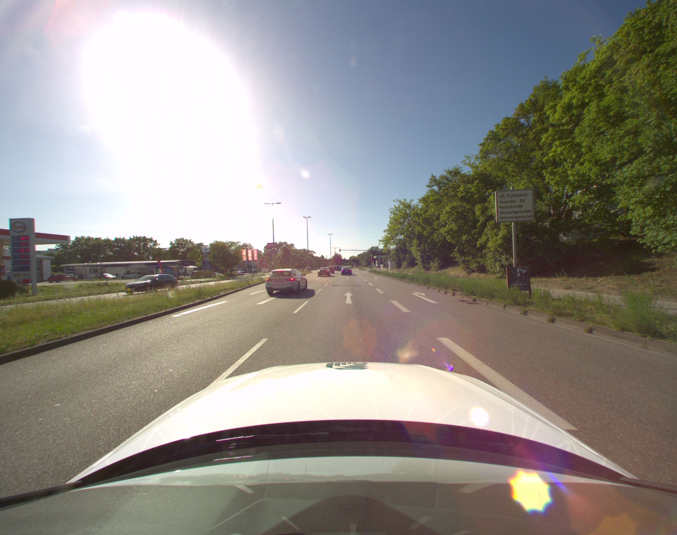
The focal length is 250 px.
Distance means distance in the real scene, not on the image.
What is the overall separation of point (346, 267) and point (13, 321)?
39.0 meters

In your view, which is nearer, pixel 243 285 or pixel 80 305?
pixel 80 305

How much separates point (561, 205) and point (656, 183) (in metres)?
11.4

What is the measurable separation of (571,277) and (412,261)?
34508mm

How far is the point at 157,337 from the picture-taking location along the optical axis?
5602 millimetres

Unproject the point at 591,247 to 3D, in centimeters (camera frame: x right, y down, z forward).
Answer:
(1417, -104, 1448)

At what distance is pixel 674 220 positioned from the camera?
25.4 feet

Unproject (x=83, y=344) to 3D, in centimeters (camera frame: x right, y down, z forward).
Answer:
(-522, 156, 509)

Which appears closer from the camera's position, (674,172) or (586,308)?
(586,308)

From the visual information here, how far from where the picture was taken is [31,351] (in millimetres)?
4619

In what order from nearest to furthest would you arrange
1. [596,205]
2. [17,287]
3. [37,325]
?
1. [37,325]
2. [596,205]
3. [17,287]

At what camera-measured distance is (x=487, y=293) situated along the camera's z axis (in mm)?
10096

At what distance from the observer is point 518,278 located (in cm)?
1495

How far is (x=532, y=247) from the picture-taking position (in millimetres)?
14063

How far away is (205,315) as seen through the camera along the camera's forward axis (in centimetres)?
800

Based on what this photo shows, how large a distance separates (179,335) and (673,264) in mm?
16299

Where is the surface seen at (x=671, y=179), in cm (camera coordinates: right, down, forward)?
(903, -235, 697)

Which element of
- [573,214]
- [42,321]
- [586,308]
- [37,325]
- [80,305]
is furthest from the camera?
[573,214]

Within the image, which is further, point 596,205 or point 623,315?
point 596,205

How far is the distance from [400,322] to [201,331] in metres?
4.96

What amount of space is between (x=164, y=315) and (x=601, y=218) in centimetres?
1893

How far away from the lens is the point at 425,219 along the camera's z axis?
31445mm

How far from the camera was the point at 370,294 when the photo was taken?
13.8 meters
